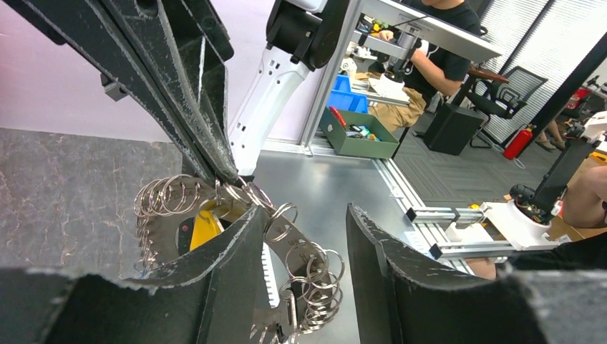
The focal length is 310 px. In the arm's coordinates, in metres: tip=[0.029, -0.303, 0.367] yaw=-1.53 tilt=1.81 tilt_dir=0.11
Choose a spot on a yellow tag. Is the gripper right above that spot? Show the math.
Yellow tag: pixel (207, 226)
Where the gripper would land: (297, 230)
Error right in the image ≈ -0.046 m
Error up in the image ≈ 0.010 m
Image right, in the arm's axes = (cos(yaw), sin(yaw)) = (cos(-1.53), sin(-1.53)) = (0.041, -0.999)
Image up, in the arm's axes = (-sin(yaw), cos(yaw)) = (0.999, 0.041)
Move = error right * image right + error up * image up = -0.046 * (0.041, -0.999) + 0.010 * (0.999, 0.041) = (0.008, 0.046) m
Goal = tip + move = (0.029, -0.303) + (0.008, 0.046) = (0.037, -0.257) m
Distance to move = sqrt(0.008^2 + 0.046^2) = 0.047 m
Lined up (within 0.02 m)? 0.047 >= 0.02, so no
